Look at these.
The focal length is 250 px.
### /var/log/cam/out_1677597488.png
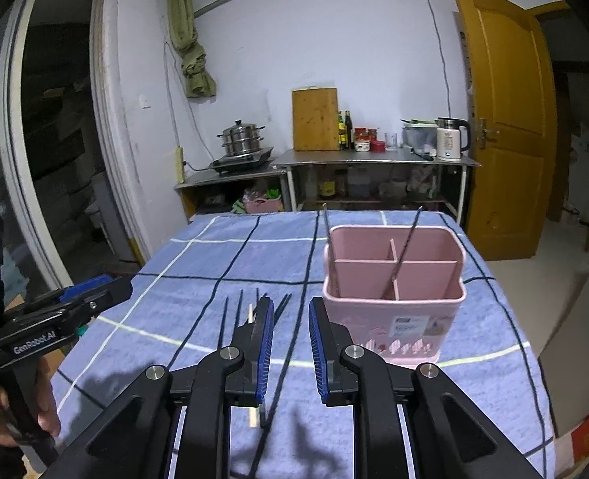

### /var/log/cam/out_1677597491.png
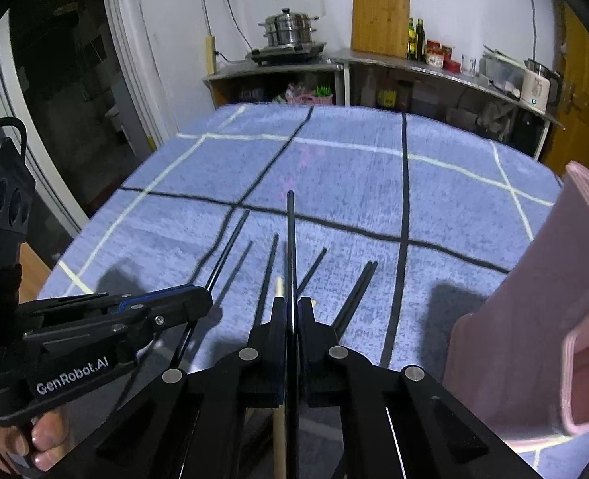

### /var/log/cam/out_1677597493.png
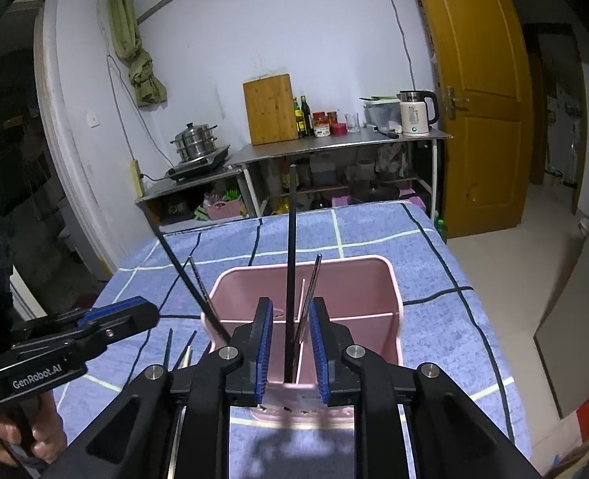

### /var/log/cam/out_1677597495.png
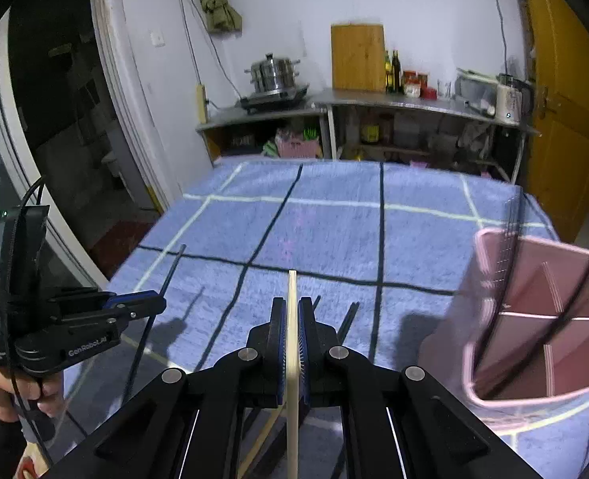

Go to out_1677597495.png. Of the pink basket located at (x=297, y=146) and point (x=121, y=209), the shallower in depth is the pink basket located at (x=297, y=146).
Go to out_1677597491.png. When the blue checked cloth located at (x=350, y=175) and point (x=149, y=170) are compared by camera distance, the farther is point (x=149, y=170).
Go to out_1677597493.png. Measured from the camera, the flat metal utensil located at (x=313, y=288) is 206mm away.
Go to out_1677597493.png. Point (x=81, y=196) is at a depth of 927mm.
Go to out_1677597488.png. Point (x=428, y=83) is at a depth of 1237mm.
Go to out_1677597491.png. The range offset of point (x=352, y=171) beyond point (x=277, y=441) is 164mm.
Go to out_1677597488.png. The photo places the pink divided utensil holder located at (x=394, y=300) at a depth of 227mm.
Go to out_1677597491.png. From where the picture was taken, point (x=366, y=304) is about 166mm away.
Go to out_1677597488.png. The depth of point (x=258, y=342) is 84mm.
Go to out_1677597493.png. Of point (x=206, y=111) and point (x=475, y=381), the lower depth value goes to point (x=475, y=381).
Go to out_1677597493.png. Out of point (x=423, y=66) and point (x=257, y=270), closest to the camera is point (x=257, y=270).
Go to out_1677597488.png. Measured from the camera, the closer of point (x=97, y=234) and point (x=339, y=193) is point (x=339, y=193).
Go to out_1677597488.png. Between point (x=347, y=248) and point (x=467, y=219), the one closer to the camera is point (x=347, y=248).
